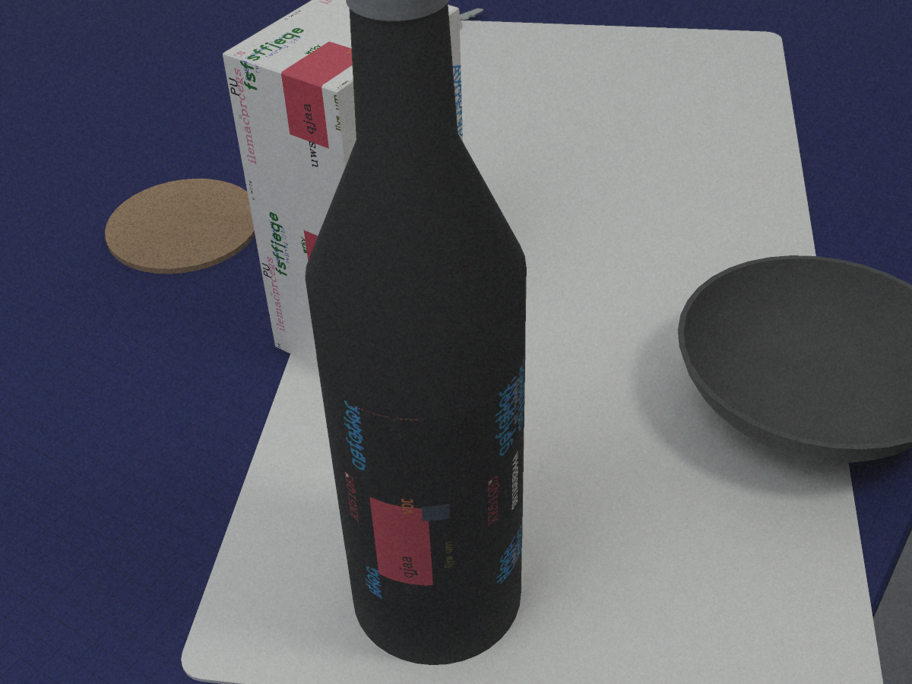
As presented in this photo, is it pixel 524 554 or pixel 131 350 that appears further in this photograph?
pixel 131 350

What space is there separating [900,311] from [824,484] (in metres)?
0.11

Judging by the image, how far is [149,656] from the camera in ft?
1.63

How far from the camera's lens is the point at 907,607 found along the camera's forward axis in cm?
123.2

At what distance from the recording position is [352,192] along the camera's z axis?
357 mm

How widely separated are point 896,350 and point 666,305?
12.7 centimetres

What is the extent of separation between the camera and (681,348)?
57.1 cm

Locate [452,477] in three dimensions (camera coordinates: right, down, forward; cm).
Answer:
(-0.1, 4.9, 40.9)

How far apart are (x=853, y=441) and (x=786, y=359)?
6.5 centimetres

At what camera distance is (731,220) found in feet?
2.36

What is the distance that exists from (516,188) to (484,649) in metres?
0.35

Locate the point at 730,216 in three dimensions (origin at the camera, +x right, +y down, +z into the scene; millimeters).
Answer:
(174, -80, 723)

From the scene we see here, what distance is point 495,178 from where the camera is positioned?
76.2 centimetres

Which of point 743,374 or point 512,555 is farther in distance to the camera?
point 743,374

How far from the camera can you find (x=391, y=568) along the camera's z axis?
0.45 metres

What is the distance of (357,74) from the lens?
33.5cm
